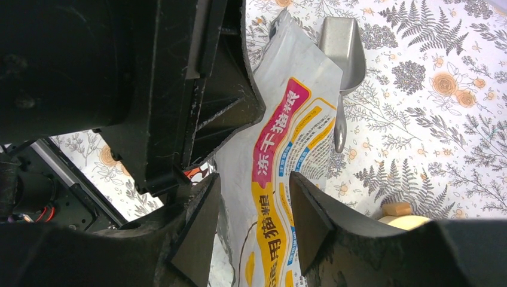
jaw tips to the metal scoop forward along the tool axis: 14 in
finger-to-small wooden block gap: 12 in
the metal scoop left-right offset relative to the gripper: right by 6 in
